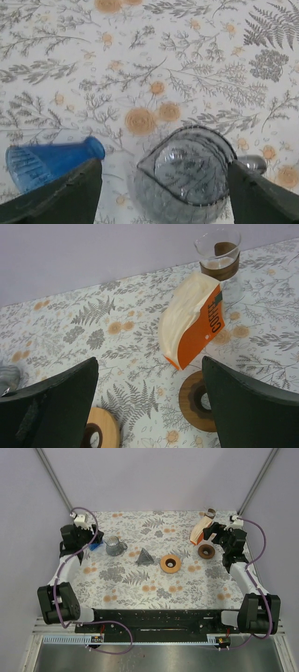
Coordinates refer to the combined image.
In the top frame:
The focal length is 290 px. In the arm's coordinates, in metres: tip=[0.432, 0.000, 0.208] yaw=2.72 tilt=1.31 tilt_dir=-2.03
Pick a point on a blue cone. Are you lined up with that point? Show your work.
Blue cone: pixel (51, 160)
Spot straight below the gripper: (141, 220)
Offset right in the picture ≈ -0.089 m
Offset up in the picture ≈ 0.040 m
Picture right, in the arm's axes = (cos(yaw), sin(yaw)) = (cos(2.72), sin(2.72)) = (-0.912, 0.409)
Picture up, in the arm's axes = (-sin(yaw), cos(yaw)) = (-0.409, -0.912)
Move = offset right · picture right + offset up · picture up = -0.089 · (-0.912, 0.409) + 0.040 · (-0.409, -0.912) = (0.065, -0.073) m
Goal = tip + move = (0.432, 0.000) + (0.065, -0.073) = (0.497, -0.073) m
Distance to move = √(0.065² + (-0.073)²) = 0.098 m
Lined up (within 0.02 m)? 0.098 ≥ 0.02, so no
